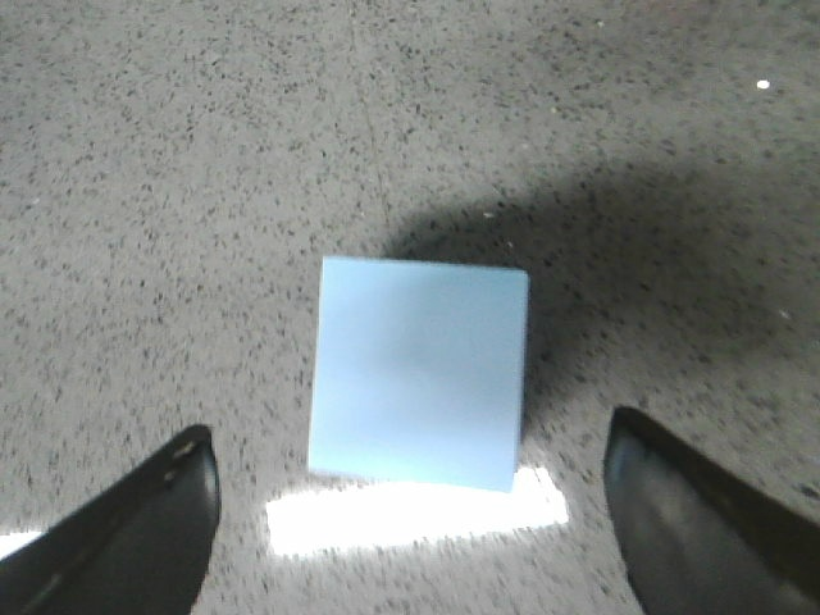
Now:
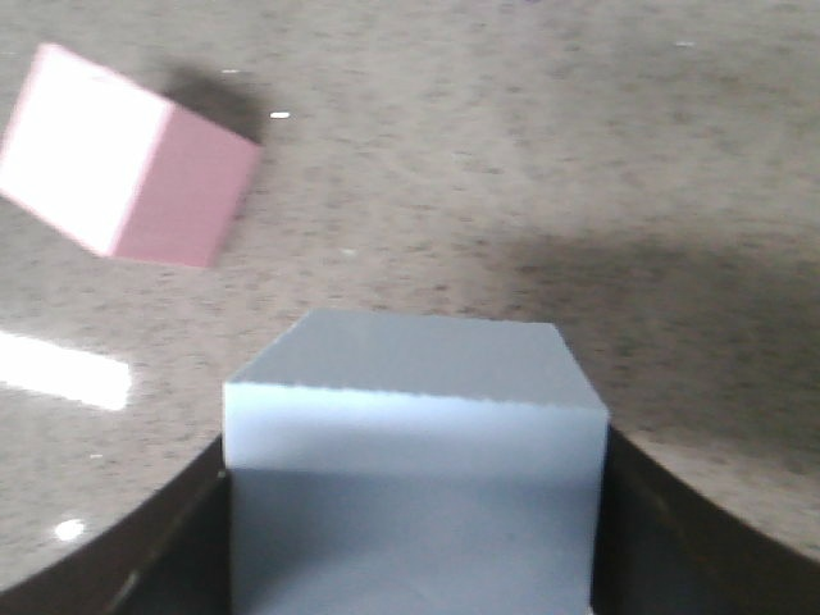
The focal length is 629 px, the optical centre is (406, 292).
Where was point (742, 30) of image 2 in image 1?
[56, 188]
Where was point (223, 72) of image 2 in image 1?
out of view
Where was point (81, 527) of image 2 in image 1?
out of view
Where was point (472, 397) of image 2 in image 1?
moved
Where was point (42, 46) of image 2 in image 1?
out of view
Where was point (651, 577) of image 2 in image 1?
on the gripper
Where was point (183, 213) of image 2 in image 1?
out of view
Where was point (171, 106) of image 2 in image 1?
out of view
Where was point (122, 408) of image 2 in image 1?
out of view
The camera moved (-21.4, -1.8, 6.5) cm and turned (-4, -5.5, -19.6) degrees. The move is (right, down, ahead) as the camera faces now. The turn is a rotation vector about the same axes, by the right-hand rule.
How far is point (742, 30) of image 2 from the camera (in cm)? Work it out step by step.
Same point in image 1: (56, 188)
Lens distortion: small
Corrected for the turn = (56, 188) rotated by (4, 5.5, 19.6) degrees = (184, 49)
Shift in x = 184 − 742 = -558 px
Pixels from centre = 184 − 406 = -222 px
Depth = (focal length × move right − pixels from centre × move ahead) ÷ shift = (629 × (-21.4) − (-222) × 6.5) ÷ (-558) = (-13460.6 − (-1443)) ÷ (-558) = -12017.6 ÷ (-558) = 21.5 cm
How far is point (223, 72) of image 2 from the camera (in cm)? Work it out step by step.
Same point in image 1: out of view, so can't triangulate
Depth by eye ≈ 28.2 cm
